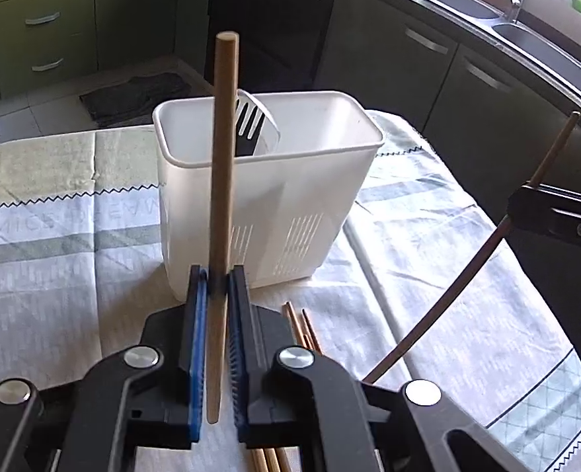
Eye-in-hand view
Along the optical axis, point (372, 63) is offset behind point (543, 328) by 25.6in.
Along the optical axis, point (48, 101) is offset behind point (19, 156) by 44.5in.
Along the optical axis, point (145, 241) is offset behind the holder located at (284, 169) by 4.7in.
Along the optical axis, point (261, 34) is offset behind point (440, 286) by 35.3in.
